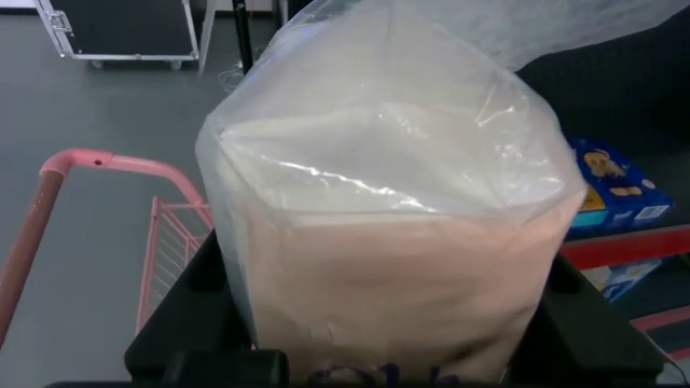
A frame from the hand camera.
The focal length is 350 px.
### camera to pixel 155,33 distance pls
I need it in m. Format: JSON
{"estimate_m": 2.079}

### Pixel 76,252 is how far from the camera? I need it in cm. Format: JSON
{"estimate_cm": 141.4}

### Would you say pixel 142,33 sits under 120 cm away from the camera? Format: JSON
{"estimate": false}

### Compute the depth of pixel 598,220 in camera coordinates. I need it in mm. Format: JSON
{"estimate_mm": 445}

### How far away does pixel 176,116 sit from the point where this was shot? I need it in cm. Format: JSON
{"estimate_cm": 203.3}

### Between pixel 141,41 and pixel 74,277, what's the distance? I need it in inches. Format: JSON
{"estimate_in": 56.9}

